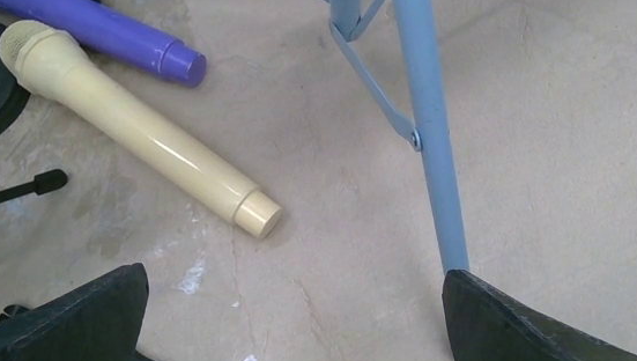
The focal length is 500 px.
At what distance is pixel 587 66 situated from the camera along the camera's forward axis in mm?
350

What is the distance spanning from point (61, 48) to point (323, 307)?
0.252 meters

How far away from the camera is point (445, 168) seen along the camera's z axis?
214 millimetres

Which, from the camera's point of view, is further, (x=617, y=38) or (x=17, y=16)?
(x=17, y=16)

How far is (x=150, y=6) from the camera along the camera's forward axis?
0.397 m

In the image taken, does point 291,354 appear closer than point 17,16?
Yes

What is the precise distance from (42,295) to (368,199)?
0.753ft

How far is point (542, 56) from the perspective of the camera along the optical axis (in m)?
0.356

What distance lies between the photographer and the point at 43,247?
344 millimetres

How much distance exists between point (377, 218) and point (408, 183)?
0.105ft

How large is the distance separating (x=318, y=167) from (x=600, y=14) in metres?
0.233

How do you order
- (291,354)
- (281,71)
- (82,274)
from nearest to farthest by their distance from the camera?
1. (291,354)
2. (82,274)
3. (281,71)

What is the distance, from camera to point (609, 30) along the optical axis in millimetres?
357

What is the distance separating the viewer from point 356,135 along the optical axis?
34.9cm

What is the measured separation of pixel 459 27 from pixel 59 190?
313 millimetres

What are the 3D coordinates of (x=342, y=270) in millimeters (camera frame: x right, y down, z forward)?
(16, 58, 322)

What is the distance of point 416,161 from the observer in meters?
0.340

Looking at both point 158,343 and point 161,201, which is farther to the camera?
point 161,201

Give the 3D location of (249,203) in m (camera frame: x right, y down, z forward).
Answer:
(-0.044, 0.014, 0.315)

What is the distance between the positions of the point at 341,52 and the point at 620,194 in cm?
21.2

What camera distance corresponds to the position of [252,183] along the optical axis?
322 mm

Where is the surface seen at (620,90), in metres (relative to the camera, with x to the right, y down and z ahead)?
(0.208, -0.062, 0.343)

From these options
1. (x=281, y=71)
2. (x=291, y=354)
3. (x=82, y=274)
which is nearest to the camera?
(x=291, y=354)
